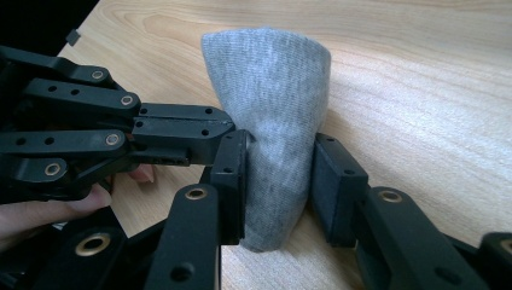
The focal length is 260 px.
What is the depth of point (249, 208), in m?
0.087
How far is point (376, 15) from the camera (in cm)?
13.2
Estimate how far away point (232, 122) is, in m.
0.099
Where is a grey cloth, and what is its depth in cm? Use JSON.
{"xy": [269, 64], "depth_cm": 7.8}
